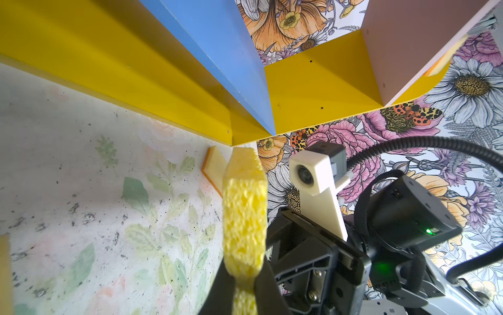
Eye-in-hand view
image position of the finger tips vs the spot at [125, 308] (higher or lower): higher
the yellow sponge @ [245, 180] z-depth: 6.5 centimeters
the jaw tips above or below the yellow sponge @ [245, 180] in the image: below
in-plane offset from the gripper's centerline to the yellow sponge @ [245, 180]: right 0.1 centimeters, up 4.9 centimeters
